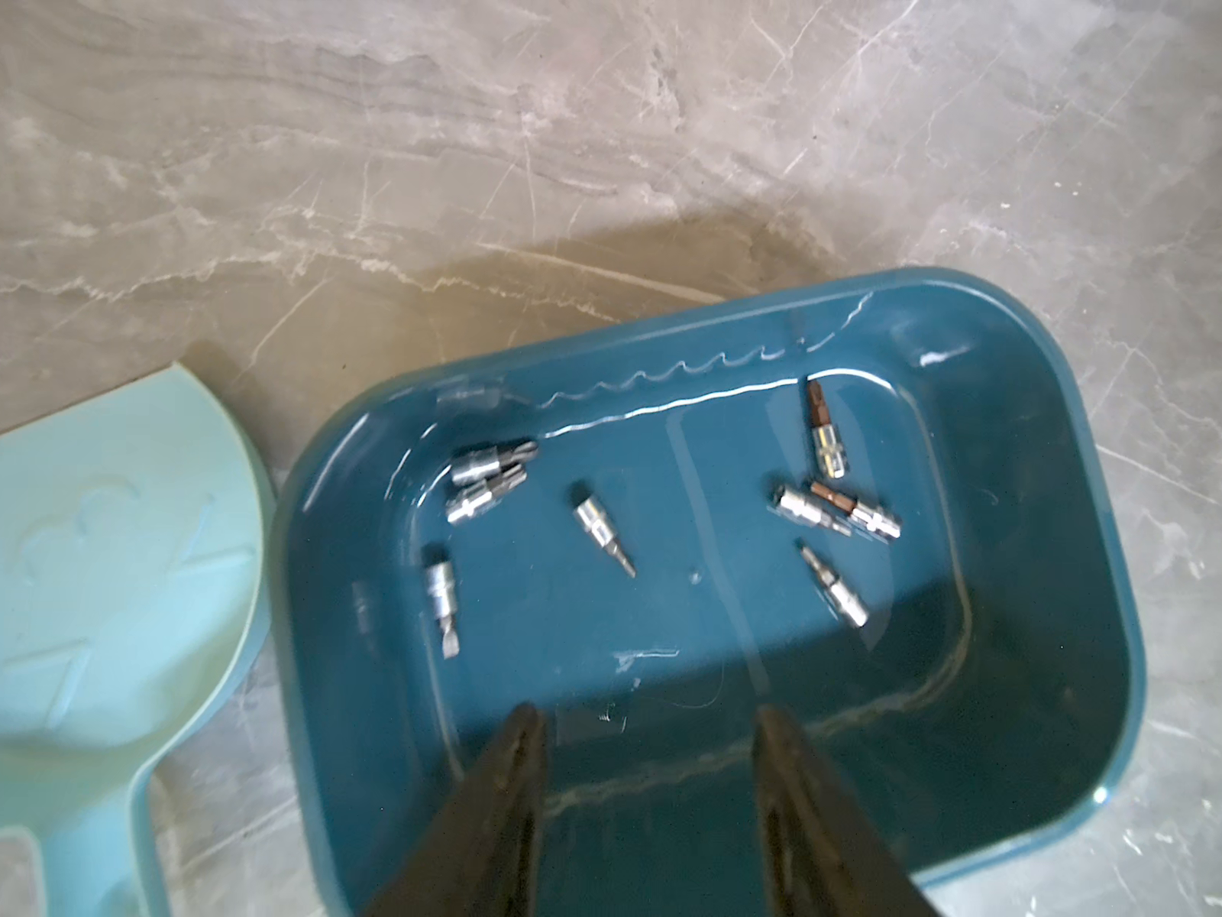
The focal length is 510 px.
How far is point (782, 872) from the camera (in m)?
0.081
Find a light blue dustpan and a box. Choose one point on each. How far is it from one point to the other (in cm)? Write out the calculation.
Light blue dustpan: at (64, 586), depth ≈ 19.4 cm
Box: at (1016, 714), depth ≈ 18.3 cm
Gap in the image plane ≈ 35.7 cm
Depth gap = 19.4 − 18.3 = 1.1 cm
Total distance = √(gap in the image plane² + depth gap²) = √(35.7² + 1.1²) = 35.7 cm
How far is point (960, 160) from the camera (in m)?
0.240
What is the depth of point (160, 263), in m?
0.209
